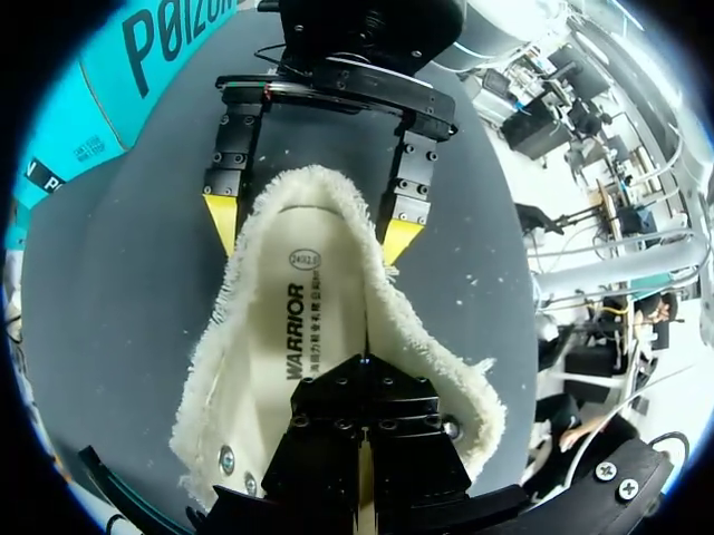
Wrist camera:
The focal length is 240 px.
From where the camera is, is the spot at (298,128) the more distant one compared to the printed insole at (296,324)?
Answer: Yes.
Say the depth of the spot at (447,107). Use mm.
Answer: 99 millimetres.
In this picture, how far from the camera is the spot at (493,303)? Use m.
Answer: 0.201 metres.
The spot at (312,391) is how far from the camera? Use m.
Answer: 0.077 metres.
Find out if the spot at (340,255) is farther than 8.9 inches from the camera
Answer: No.
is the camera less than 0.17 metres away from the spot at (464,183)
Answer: No.
